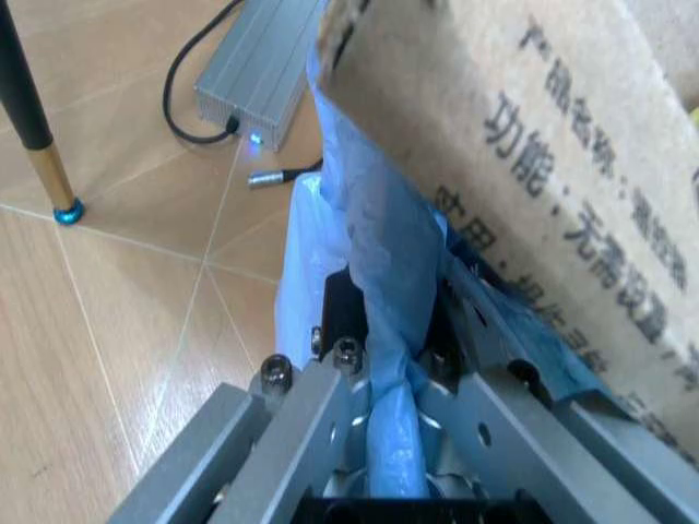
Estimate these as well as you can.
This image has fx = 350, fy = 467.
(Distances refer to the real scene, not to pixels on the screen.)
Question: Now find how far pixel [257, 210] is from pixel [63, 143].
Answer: My estimate is 28.1 cm.

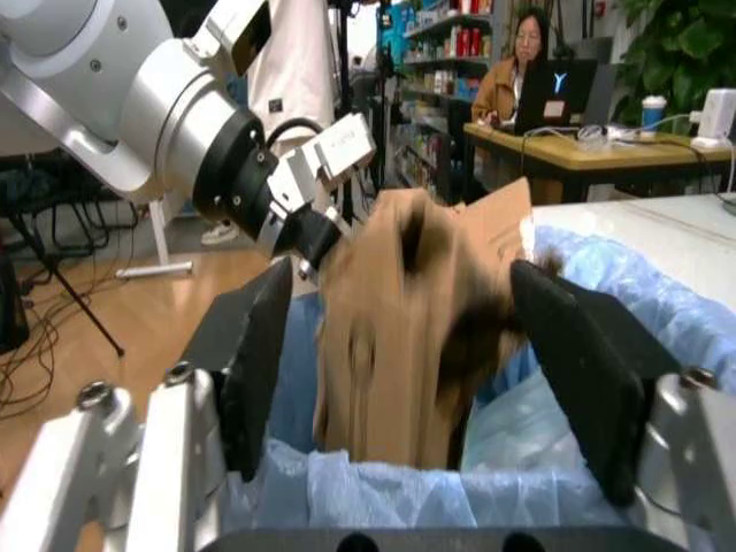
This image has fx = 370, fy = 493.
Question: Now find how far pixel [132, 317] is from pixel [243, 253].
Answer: My estimate is 87.9 cm.

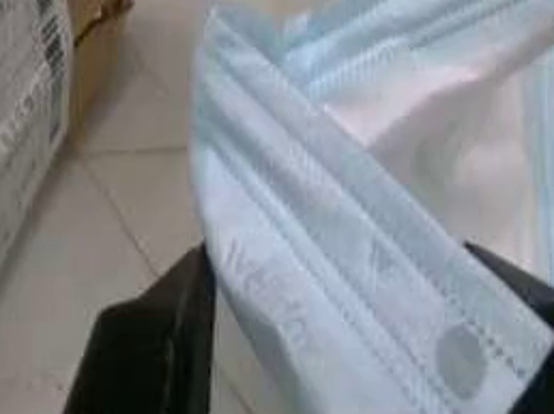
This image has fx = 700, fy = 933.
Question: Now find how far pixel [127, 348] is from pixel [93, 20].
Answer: My estimate is 13.4 cm.

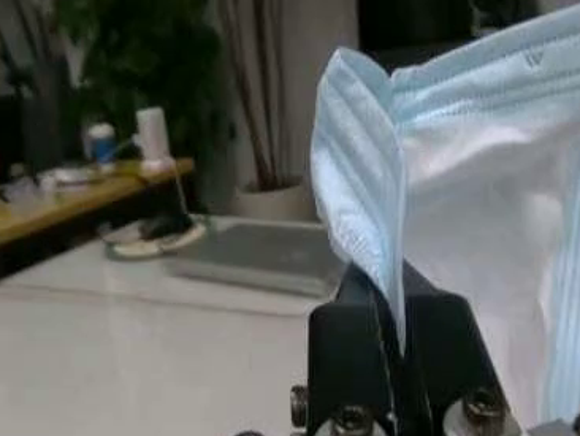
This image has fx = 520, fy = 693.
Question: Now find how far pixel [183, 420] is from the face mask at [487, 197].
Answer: My estimate is 35.4 cm.

